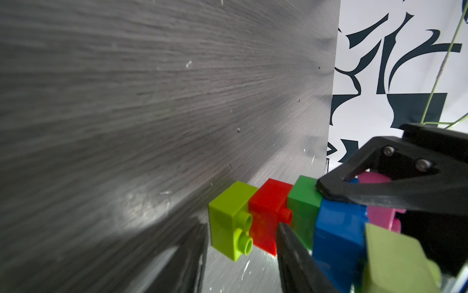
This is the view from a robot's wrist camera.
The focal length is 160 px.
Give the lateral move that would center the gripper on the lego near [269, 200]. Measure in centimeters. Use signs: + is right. 1.9
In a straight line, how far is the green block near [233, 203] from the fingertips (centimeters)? 1.6
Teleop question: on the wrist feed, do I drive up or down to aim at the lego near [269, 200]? up
